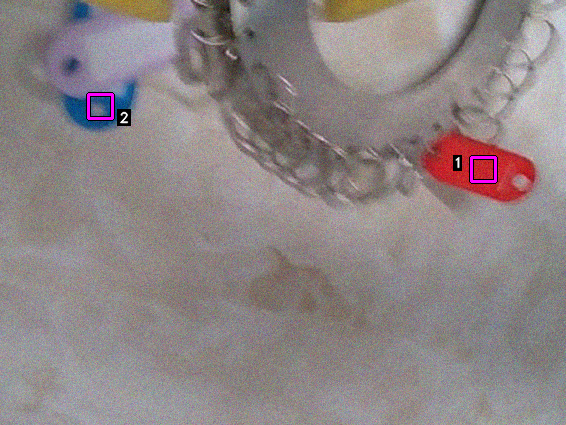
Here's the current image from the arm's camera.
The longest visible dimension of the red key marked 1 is 5 cm.
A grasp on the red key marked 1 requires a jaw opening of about 2 cm.
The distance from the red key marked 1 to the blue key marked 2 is 16 cm.
